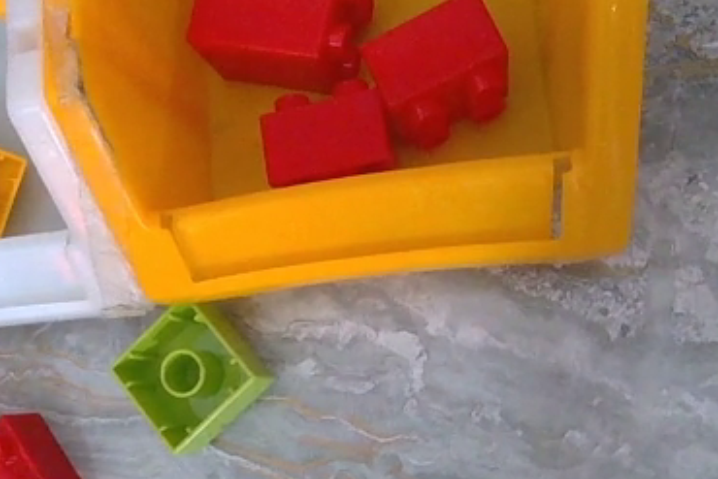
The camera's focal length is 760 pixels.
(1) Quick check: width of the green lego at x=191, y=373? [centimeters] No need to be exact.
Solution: I'd put it at 3 cm.
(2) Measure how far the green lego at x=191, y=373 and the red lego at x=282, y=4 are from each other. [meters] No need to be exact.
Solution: I'd say 0.10 m.
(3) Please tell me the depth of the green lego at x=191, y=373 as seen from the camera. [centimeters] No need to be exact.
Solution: Around 22 cm.
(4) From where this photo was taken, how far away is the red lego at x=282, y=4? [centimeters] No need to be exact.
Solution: Roughly 20 cm from the viewpoint.
